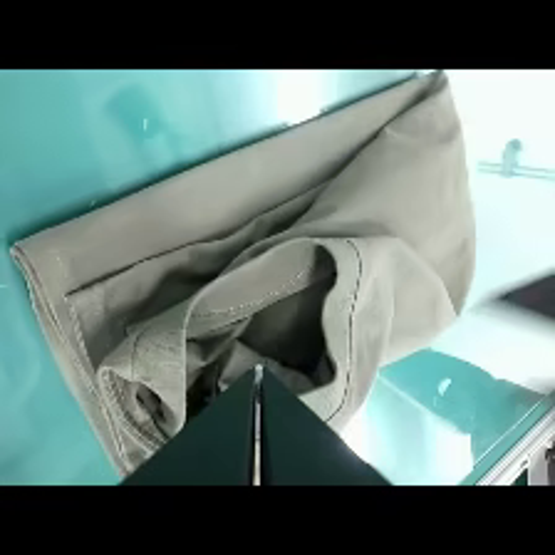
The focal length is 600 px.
From the viewpoint of this photo, the spot at (204,159) is 34 centimetres away.
The distance from the spot at (219,263) to the spot at (149,174) is 7 centimetres.
By my estimate, the spot at (219,263) is 36 centimetres from the camera.
The camera is separated from the spot at (135,95) by 31 centimetres.
The camera depth at the spot at (149,174) is 32 centimetres.
